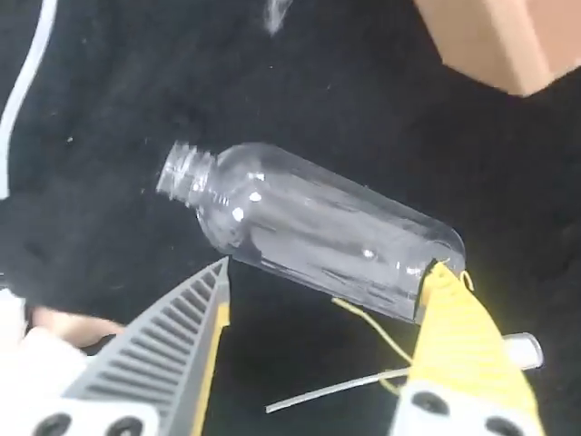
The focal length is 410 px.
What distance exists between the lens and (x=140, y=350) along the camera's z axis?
8.9cm

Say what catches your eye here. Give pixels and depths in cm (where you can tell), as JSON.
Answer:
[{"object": "thin white tube", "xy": [335, 389], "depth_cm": 23.0}, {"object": "box", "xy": [490, 37]}]

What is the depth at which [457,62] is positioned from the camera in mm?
138

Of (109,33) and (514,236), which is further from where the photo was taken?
(514,236)

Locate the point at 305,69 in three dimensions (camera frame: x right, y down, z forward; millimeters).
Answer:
(10, -53, 154)

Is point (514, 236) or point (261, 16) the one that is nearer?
point (261, 16)

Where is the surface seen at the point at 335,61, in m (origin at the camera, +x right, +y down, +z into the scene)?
(0.021, -0.056, 0.154)

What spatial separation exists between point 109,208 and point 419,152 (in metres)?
0.132

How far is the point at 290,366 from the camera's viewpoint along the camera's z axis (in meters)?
0.222

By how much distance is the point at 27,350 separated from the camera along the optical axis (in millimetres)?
196

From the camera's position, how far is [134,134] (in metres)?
0.162

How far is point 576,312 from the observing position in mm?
215

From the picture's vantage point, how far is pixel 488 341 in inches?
3.66

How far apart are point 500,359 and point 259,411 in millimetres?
180

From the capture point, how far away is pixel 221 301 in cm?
11.5

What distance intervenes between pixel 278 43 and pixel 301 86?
0.018 metres
